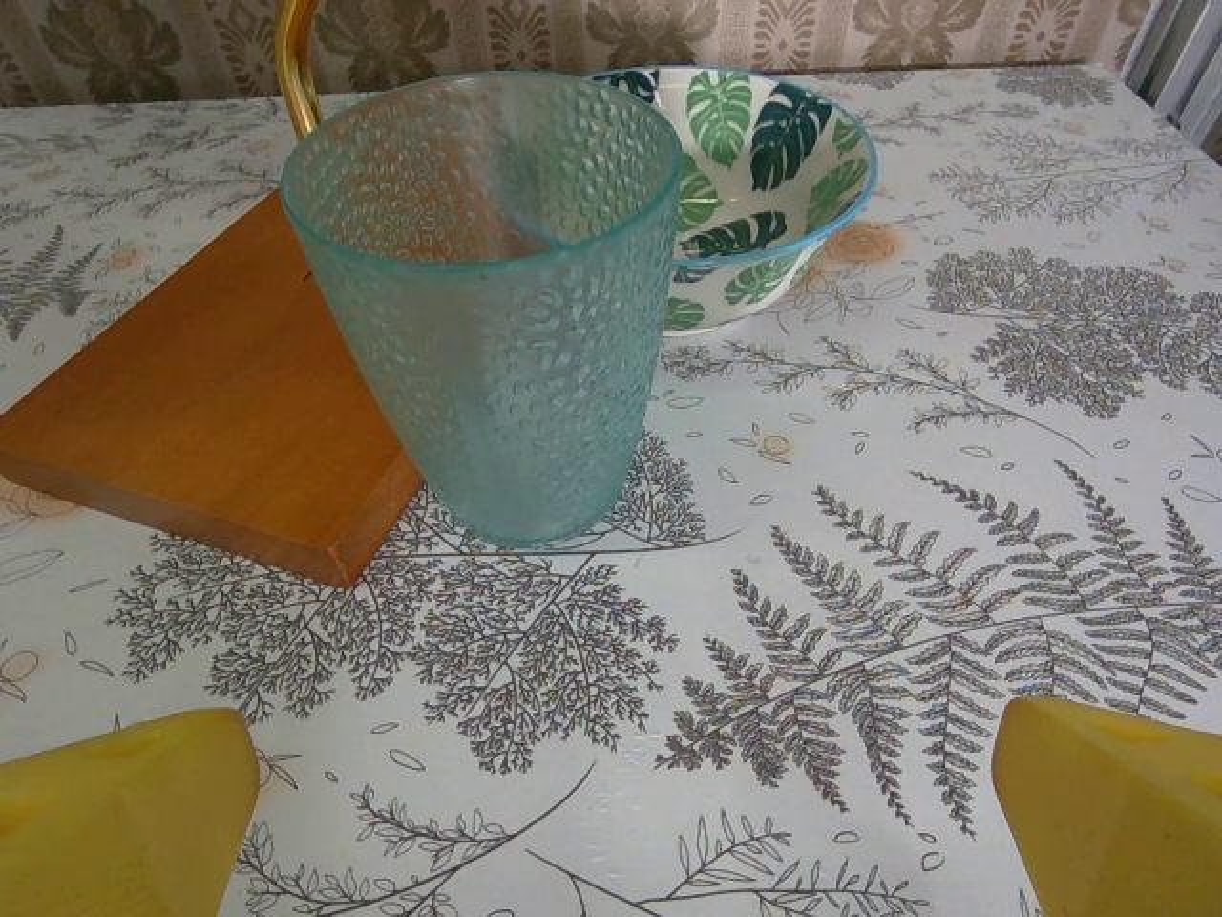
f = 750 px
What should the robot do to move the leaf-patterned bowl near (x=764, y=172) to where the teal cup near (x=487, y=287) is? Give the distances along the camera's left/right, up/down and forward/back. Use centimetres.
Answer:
7.5 cm left, 7.5 cm down and 14.7 cm back.
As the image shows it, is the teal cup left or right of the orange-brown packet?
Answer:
Right.
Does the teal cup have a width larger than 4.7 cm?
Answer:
Yes.
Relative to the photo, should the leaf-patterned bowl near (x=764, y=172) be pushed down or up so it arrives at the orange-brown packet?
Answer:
Down.
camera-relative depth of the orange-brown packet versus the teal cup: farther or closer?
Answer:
Farther.
